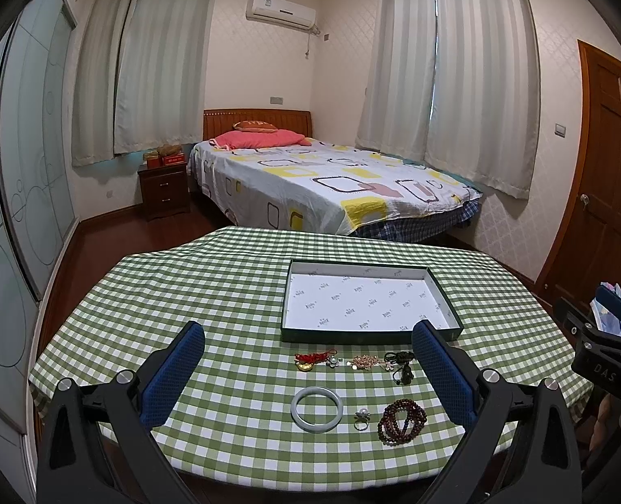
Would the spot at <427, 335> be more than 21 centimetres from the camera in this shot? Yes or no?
no

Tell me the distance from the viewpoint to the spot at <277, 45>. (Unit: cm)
219.3

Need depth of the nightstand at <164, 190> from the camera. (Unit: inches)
75.2

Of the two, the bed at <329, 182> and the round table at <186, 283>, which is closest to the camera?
round table

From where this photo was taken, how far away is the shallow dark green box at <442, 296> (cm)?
47.9

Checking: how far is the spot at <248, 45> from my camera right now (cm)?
200.6

